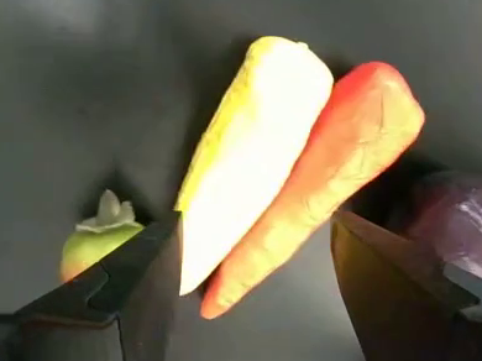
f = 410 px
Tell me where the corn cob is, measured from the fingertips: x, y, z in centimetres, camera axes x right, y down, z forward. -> (-0.2, -2.5, 4.8)
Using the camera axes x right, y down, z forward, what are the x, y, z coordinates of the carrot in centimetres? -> (3.9, 0.4, 16.6)
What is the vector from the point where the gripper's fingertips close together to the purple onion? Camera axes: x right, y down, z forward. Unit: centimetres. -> (9.1, 0.8, 6.3)
